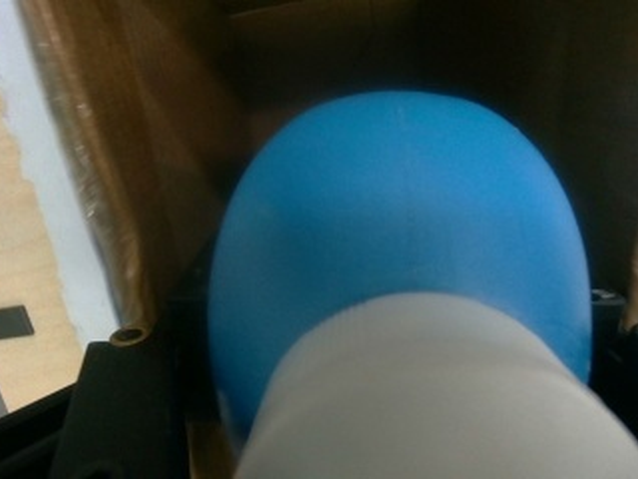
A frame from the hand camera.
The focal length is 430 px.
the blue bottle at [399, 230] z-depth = 7 centimeters
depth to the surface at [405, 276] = 7 centimeters
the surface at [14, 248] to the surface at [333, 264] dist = 27 centimeters
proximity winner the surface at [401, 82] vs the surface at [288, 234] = The surface at [288, 234]
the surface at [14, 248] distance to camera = 27 centimeters
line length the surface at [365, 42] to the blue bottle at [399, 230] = 17 centimeters
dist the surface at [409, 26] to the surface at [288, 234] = 18 centimeters
